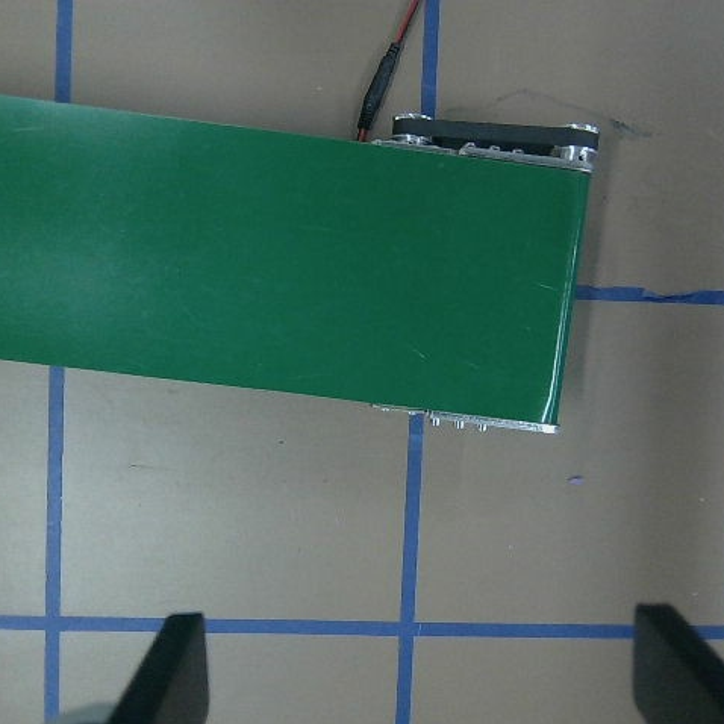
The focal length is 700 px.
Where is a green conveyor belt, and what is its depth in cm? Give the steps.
Pixel: (224, 258)
Opposite edges: (204, 382), (233, 128)
Size in pixels = √((233 − 204)² + (382 − 128)²) = 256 px
True size ≈ 14.8 cm
Distance = focal length × true size ÷ size in pixels = 700 × 14.8 ÷ 256 = 40.5 cm
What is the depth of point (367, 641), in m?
0.49
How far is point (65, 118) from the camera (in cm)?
40.1
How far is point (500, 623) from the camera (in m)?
0.50
